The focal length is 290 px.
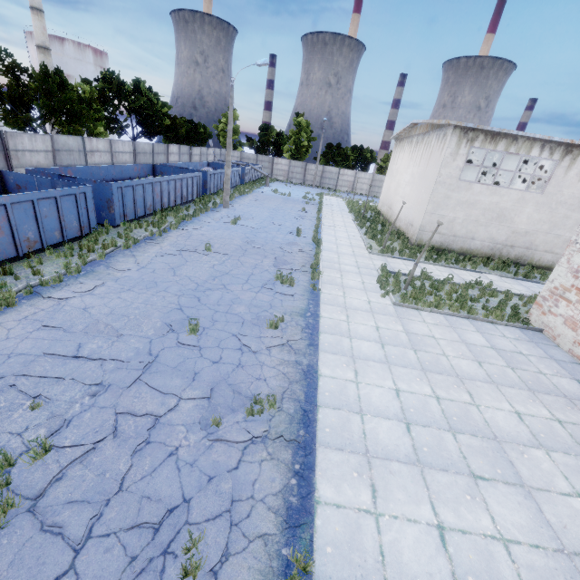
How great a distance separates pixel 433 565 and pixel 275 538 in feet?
7.48

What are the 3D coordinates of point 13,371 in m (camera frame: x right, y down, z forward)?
(-5.80, 1.70, 6.08)

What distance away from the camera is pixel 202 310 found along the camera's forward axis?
9312mm

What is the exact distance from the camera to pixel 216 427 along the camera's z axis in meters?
5.60

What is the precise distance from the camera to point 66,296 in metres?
8.76

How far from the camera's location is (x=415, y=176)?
23750 mm

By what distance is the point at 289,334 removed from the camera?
8781 millimetres

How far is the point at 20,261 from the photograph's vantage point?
1045 cm

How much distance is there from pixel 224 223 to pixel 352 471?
17220 millimetres

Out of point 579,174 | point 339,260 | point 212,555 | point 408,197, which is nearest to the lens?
point 212,555

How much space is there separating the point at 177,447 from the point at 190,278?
7.15 meters

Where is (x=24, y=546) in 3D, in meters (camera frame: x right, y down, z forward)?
(-3.34, 3.23, 3.65)

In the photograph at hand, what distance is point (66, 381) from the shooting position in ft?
19.5

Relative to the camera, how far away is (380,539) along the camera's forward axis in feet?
14.2

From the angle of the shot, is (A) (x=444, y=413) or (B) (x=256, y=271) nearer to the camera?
(A) (x=444, y=413)

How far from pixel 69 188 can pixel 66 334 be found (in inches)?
303

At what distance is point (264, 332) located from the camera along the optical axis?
8711 millimetres

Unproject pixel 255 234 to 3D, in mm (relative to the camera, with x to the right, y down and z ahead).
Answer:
(-2198, -3510, 18266)

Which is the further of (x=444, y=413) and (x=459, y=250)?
(x=459, y=250)

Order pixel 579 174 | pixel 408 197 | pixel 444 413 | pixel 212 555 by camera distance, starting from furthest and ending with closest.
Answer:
pixel 408 197 > pixel 579 174 > pixel 444 413 > pixel 212 555

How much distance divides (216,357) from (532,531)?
6799 millimetres

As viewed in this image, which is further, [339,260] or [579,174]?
[579,174]

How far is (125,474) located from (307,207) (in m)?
29.1
